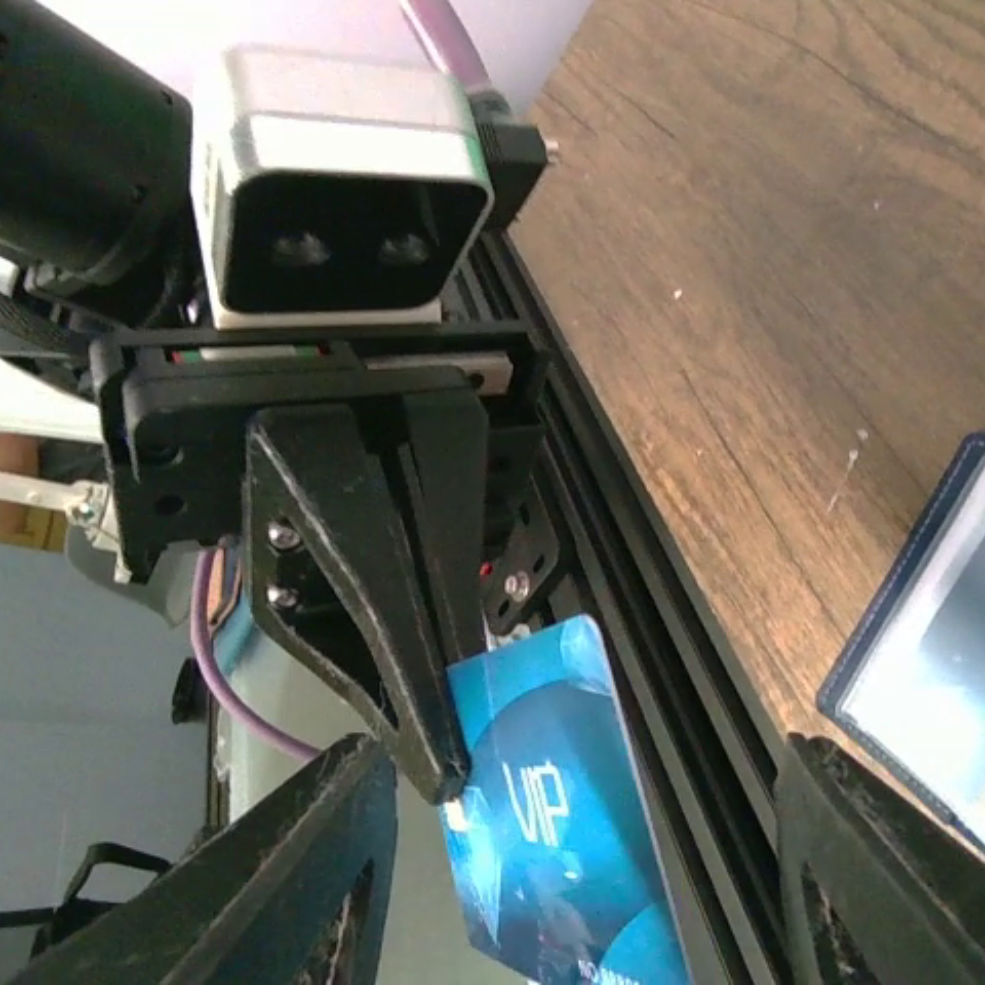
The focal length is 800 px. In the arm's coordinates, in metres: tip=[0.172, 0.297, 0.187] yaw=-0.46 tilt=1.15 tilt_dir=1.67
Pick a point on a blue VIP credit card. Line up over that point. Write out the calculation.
Blue VIP credit card: at (548, 836)
Going straight down, the gripper lands at: (626, 785)
Error right in the image ≈ -0.026 m
Error up in the image ≈ -0.005 m
Image right, in the arm's axes = (cos(yaw), sin(yaw)) = (cos(-0.46), sin(-0.46)) = (0.896, -0.444)
Image up, in the arm's axes = (-sin(yaw), cos(yaw)) = (0.444, 0.896)
Move = error right × image right + error up × image up = -0.026 × (0.896, -0.444) + (-0.005) × (0.444, 0.896) = (-0.026, 0.007) m
New position = tip + move = (0.172, 0.297) + (-0.026, 0.007) = (0.146, 0.304) m
Distance to move = √((-0.026)² + 0.007²) = 0.027 m
Lined up before the move (within 0.02 m)? 0.027 ≥ 0.02, so no
